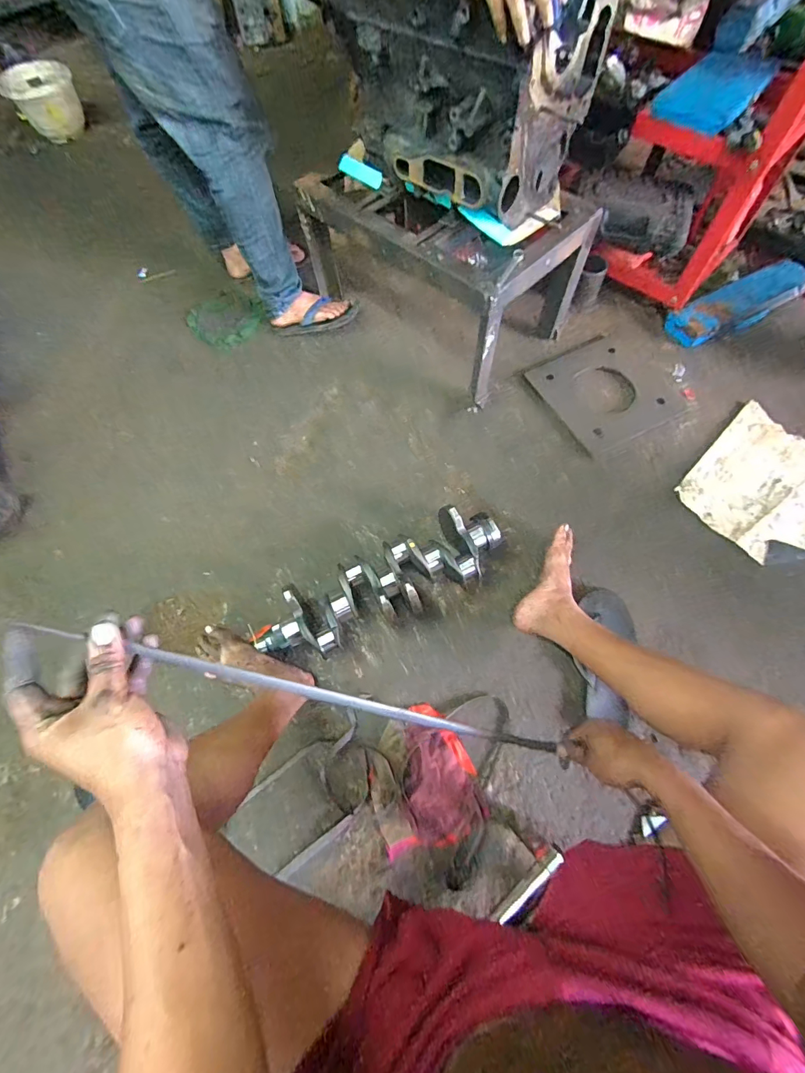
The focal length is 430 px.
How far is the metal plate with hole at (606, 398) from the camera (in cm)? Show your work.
Endpoints: (569, 431), (684, 369)
Physical size ≈ 34.0 cm
Apparent size = sqrt((684 - 569)^2 + (431 - 369)^2) = 131 px
Depth = focal length * physical size / apparent size = 430 * 34.0 / 131 = 111.6 cm
